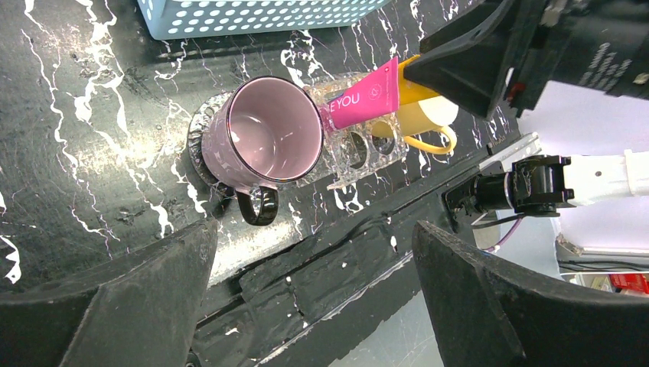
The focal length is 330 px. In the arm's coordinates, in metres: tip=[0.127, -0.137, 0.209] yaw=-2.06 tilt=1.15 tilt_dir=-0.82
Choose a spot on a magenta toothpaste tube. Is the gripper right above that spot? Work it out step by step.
Magenta toothpaste tube: pixel (368, 101)
Where the gripper would land: (193, 233)
Error right in the picture: about 0.100 m
Error up in the picture: about 0.108 m
Picture right, in the arm's axes = (cos(yaw), sin(yaw)) = (cos(-2.06), sin(-2.06)) = (-0.470, -0.883)
Picture up, in the arm's axes = (-sin(yaw), cos(yaw)) = (0.883, -0.470)
Move = error right * picture right + error up * picture up = 0.100 * (-0.470, -0.883) + 0.108 * (0.883, -0.470) = (0.048, -0.139) m
Target = tip + move = (0.127, -0.137) + (0.048, -0.139) = (0.175, -0.276) m
Length of the move = sqrt(0.048^2 + (-0.139)^2) = 0.147 m
Lined up (within 0.02 m)? 0.147 >= 0.02, so no
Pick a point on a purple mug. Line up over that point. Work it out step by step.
Purple mug: pixel (264, 135)
Where the gripper would land: (193, 233)
Error right in the picture: about 0.063 m
Error up in the picture: about 0.103 m
Picture right, in the arm's axes = (cos(yaw), sin(yaw)) = (cos(-2.06), sin(-2.06)) = (-0.470, -0.883)
Picture up, in the arm's axes = (-sin(yaw), cos(yaw)) = (0.883, -0.470)
Move = error right * picture right + error up * picture up = 0.063 * (-0.470, -0.883) + 0.103 * (0.883, -0.470) = (0.061, -0.104) m
Target = tip + move = (0.127, -0.137) + (0.061, -0.104) = (0.188, -0.241) m
Length of the move = sqrt(0.061^2 + (-0.104)^2) = 0.121 m
Lined up already (within 0.02 m)? 0.121 >= 0.02, so no
